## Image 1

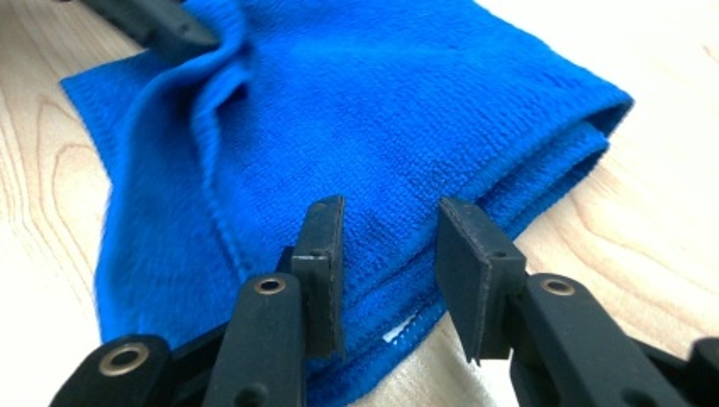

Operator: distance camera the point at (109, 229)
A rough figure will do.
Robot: 9 centimeters
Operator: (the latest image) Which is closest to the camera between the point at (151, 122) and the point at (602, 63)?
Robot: the point at (151, 122)
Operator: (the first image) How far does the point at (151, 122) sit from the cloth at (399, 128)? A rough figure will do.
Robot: 7 centimeters
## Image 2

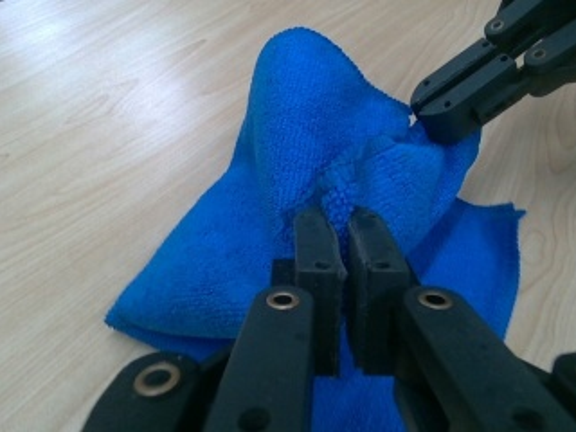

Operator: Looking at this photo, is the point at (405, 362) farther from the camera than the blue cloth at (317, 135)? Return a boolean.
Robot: false
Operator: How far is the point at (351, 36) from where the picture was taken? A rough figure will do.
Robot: 33 centimeters
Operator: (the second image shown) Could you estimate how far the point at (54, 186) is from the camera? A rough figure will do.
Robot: 22 centimeters
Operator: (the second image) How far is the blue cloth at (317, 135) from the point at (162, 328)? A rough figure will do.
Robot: 10 centimeters
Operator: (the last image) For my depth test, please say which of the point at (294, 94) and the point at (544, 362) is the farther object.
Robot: the point at (544, 362)
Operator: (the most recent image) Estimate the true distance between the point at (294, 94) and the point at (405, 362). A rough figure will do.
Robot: 10 centimeters
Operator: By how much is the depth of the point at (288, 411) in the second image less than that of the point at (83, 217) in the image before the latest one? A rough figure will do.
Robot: 8 centimeters
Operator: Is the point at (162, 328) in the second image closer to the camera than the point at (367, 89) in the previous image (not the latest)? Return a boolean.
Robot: false
